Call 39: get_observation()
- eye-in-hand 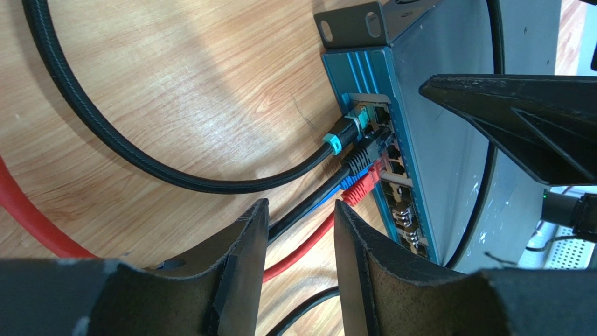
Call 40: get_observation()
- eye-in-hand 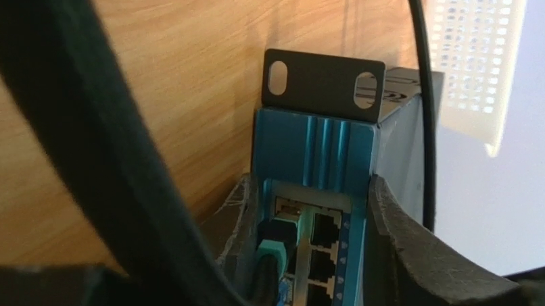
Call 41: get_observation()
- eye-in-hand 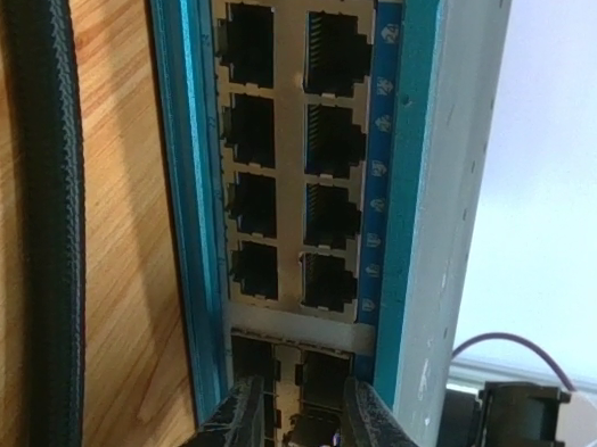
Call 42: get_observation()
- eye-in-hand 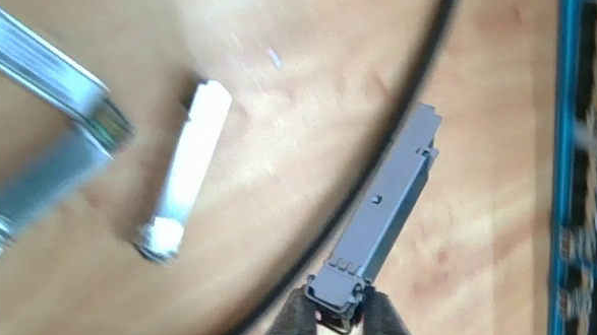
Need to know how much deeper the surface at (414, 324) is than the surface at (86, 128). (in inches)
around 4 inches
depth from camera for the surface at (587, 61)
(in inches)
around 11 inches
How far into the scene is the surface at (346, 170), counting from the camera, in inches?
around 10 inches
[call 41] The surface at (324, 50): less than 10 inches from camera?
yep
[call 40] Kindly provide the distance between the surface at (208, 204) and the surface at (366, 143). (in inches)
around 2 inches
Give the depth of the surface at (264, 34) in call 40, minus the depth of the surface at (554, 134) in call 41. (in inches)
-25 inches
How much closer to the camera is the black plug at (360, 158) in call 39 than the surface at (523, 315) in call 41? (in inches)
28 inches
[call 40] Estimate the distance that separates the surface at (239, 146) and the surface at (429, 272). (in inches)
around 3 inches
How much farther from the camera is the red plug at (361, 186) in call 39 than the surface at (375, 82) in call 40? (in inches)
2 inches
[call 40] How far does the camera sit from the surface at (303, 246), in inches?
around 6 inches
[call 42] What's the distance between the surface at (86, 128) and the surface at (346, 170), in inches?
around 4 inches
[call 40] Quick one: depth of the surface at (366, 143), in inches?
around 5 inches
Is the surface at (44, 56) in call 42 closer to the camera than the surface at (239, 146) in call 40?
nope
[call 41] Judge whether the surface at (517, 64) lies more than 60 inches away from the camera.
nope
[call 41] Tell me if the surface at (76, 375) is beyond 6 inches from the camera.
nope
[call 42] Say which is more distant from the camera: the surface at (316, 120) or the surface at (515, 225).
the surface at (515, 225)
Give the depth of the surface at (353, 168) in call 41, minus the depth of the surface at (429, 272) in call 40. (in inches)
2 inches
